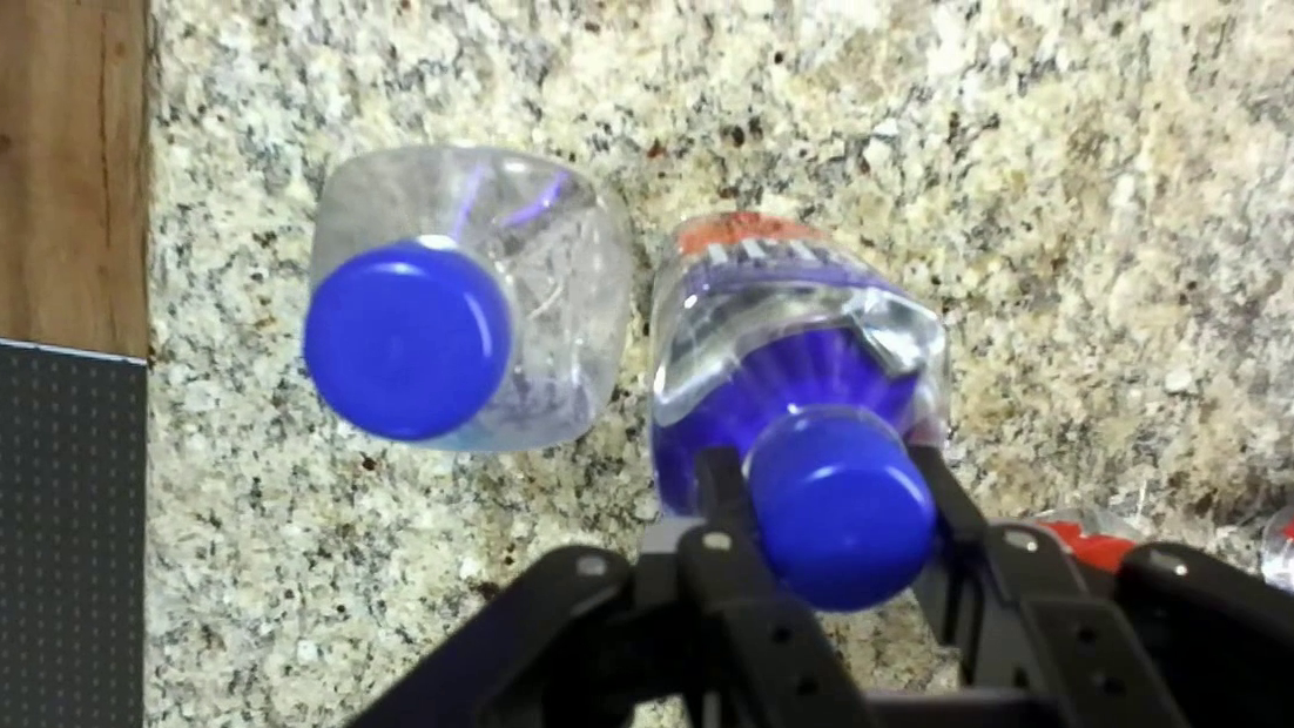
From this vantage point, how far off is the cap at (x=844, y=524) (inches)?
Roughly 5.3 in
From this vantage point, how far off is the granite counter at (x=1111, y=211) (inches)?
Roughly 12.0 in
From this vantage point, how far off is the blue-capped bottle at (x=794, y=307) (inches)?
Roughly 6.5 in
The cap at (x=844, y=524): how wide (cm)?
Roughly 2.7 cm
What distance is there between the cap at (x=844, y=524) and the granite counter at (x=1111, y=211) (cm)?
Roughly 23.4 cm
